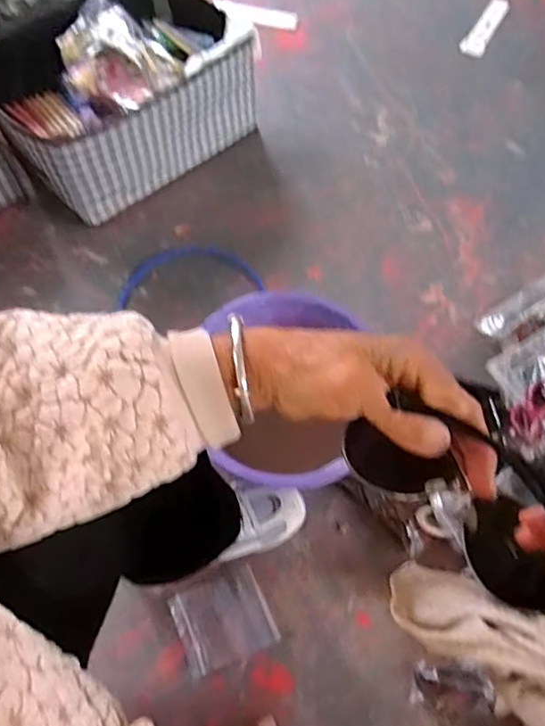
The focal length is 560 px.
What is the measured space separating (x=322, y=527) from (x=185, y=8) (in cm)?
105.9

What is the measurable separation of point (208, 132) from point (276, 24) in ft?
1.616

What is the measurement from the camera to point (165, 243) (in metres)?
1.015

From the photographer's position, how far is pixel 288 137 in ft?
3.902

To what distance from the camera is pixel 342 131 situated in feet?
3.955

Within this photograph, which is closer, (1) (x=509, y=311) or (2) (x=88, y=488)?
(2) (x=88, y=488)

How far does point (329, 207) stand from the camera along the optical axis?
3.622 feet

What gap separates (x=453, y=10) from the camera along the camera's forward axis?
149.0 cm

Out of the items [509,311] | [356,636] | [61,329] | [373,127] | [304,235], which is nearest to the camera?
[61,329]

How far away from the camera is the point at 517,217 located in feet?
3.576

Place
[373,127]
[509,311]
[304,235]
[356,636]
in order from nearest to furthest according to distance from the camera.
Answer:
1. [356,636]
2. [509,311]
3. [304,235]
4. [373,127]

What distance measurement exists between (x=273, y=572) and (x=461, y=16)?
147.3cm

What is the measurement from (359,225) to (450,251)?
18.1 centimetres

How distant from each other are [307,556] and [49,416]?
1.826 feet

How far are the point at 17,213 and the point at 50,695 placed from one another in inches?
40.62

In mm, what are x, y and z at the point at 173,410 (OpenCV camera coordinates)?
(-51, 25, 289)

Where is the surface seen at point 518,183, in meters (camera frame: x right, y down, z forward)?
(0.506, -0.368, 1.139)

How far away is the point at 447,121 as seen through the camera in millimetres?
1262

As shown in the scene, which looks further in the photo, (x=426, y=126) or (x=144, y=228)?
(x=426, y=126)

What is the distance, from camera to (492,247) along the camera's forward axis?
1.036 m

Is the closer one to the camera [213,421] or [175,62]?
[213,421]

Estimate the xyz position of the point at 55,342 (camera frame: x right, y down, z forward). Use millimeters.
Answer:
(-112, -10, 293)

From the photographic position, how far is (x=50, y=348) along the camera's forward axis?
0.292 meters
